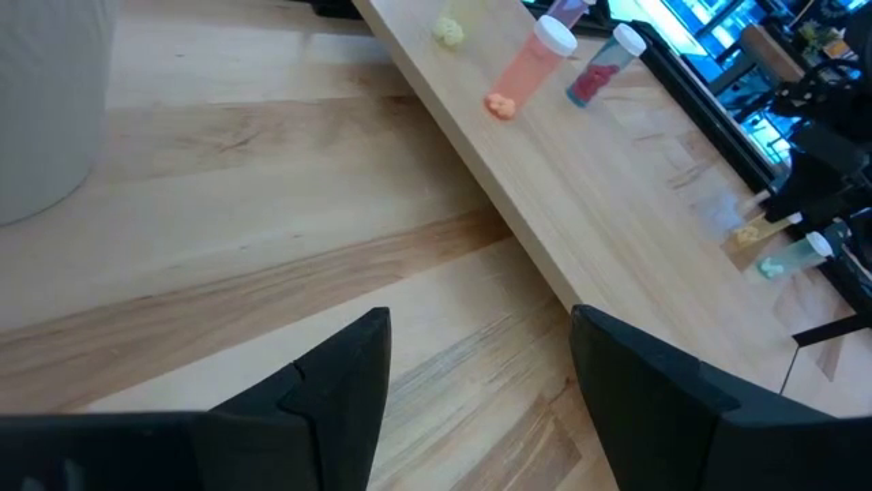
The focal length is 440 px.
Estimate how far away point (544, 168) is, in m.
0.286
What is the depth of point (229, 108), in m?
0.245
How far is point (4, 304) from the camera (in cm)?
15.4
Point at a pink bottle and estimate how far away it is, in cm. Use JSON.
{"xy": [549, 45], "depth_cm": 25.1}
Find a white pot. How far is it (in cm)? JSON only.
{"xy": [56, 32], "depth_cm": 12.9}
